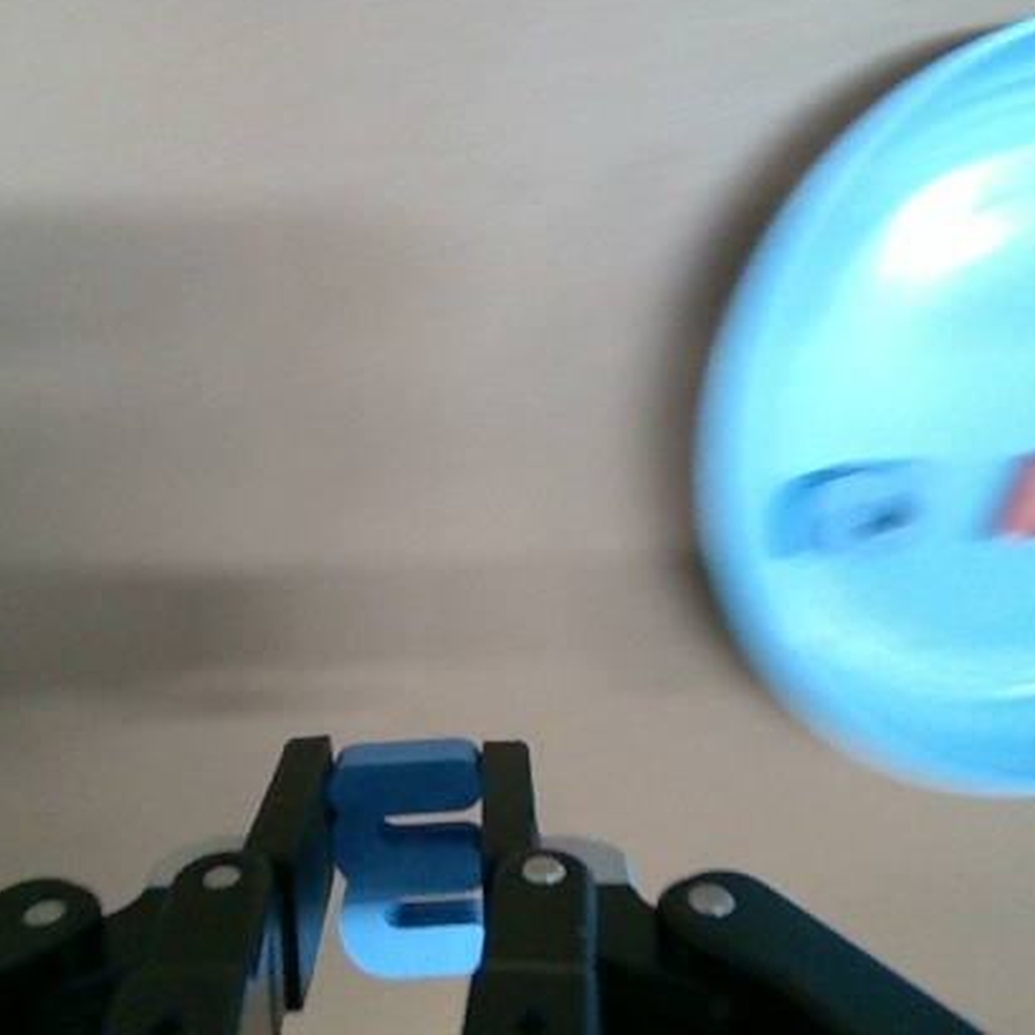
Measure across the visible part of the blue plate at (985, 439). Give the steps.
Physical size ≈ 18.9 cm
Edges: (986, 36), (986, 790)
Size in pixels = 790 - 36 = 754 px
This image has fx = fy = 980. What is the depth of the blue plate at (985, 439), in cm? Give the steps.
Distance from the camera = focal length · physical size / size in pixels = 980 · 18.9 / 754 = 24.6 cm
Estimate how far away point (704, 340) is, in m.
0.247
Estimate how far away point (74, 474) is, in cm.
24.1
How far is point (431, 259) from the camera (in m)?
0.237
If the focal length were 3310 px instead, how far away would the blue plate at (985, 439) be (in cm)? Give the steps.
Distance from the camera = focal length · physical size / size in pixels = 3310 · 18.9 / 754 = 83.0 cm
